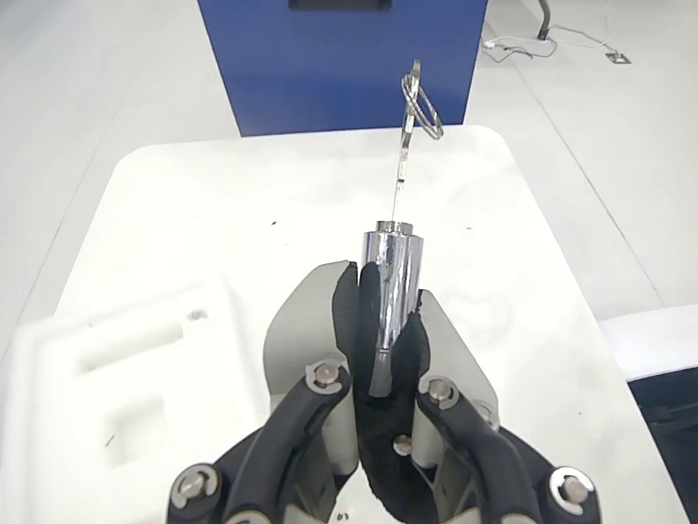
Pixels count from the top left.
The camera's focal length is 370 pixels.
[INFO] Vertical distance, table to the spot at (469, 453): 26.5 centimeters
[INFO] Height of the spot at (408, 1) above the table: 16.2 centimeters
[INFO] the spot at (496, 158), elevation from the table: 0.0 centimeters
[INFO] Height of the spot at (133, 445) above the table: 2.5 centimeters
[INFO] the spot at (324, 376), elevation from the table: 26.2 centimeters
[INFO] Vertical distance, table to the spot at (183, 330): 2.8 centimeters
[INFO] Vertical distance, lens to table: 34.2 centimeters
